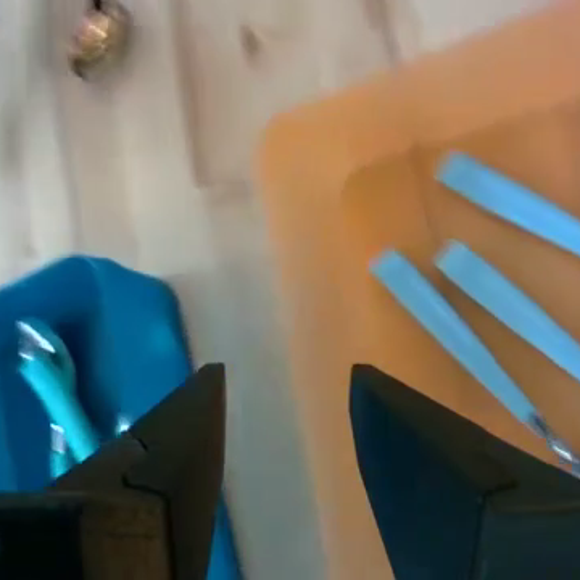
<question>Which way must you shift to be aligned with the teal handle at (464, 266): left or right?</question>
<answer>right</answer>
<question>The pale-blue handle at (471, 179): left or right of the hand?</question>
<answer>right</answer>
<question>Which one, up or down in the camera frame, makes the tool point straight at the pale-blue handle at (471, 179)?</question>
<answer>up</answer>
